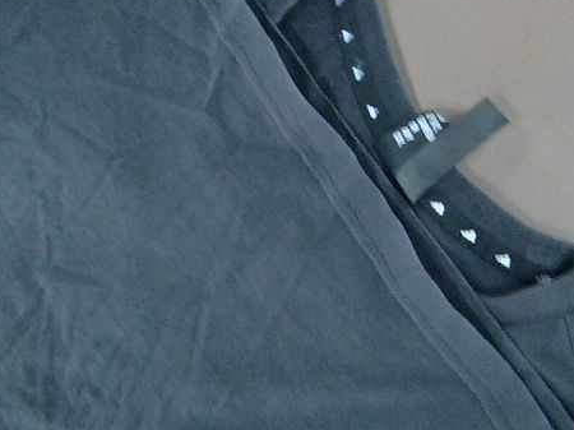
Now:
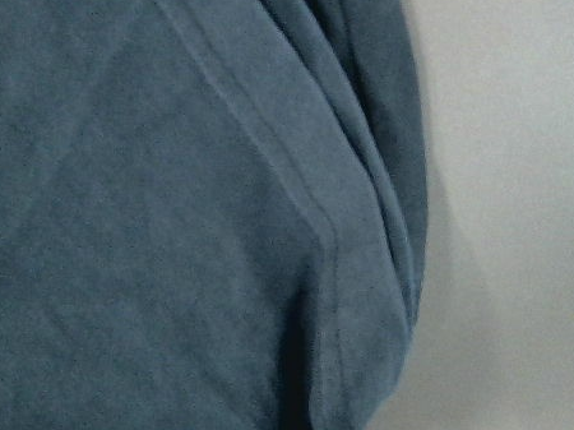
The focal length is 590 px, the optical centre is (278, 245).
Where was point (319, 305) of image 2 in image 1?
out of view
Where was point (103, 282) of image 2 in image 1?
out of view
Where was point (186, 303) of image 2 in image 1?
out of view
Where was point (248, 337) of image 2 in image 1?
out of view
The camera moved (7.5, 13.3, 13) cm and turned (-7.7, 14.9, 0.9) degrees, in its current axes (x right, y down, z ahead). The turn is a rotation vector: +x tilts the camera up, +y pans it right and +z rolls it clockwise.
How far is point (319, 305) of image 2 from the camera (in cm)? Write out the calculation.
Same point in image 1: out of view, so can't triangulate
Depth ≈ 14.4 cm
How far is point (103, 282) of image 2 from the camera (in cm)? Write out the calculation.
Same point in image 1: out of view, so can't triangulate
Depth ≈ 15.2 cm
